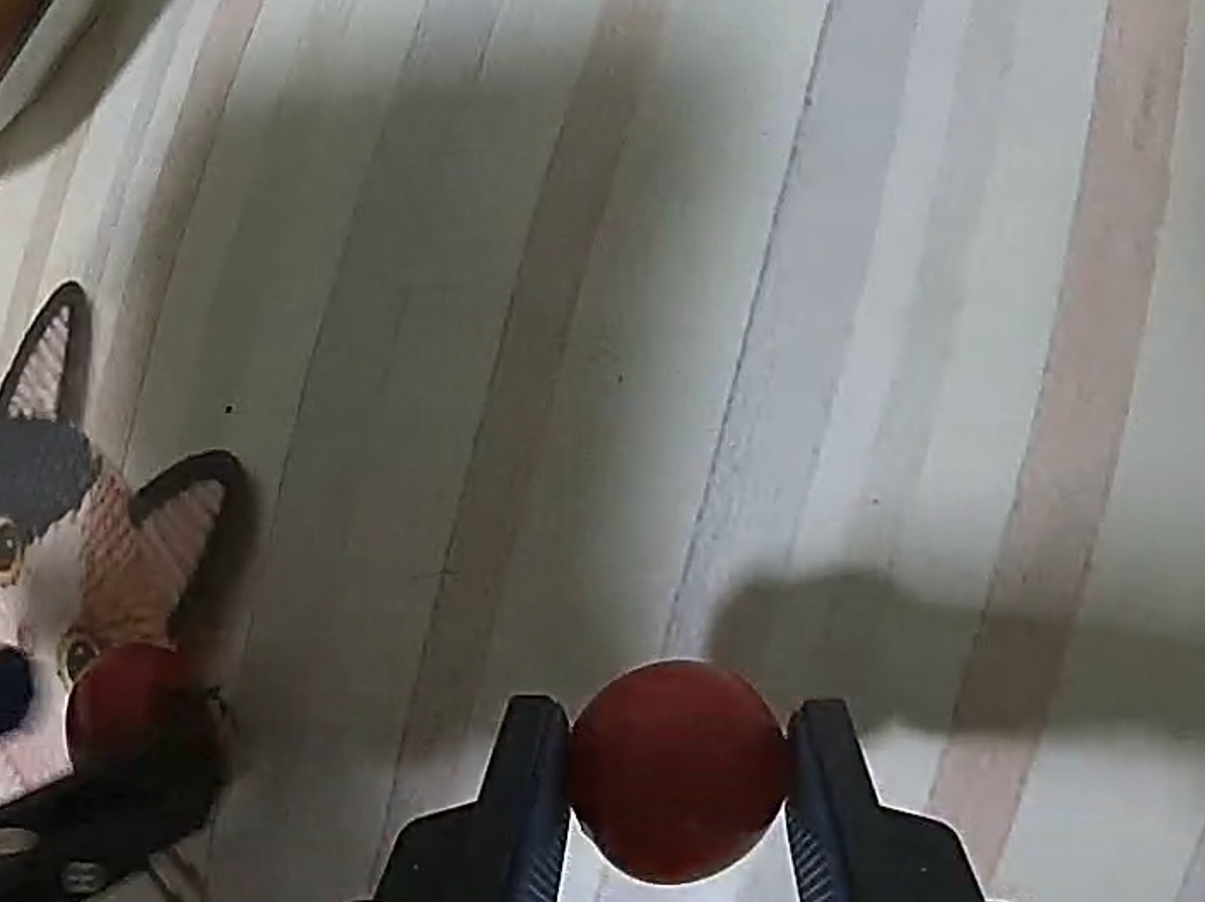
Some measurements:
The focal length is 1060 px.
Prompt: Does the red fruit at pixel <682, 771> measure wider than 64mm across? Yes or no?
Response: no

Prompt: Which lies at the greater depth: the table at pixel <1024, 152> or the red fruit at pixel <682, 771>?
Response: I think the table.

Prompt: I want to know how far the tray at pixel <67, 33> is from the camera. Give it in millimetres.
Response: Roughly 193mm from the viewpoint.

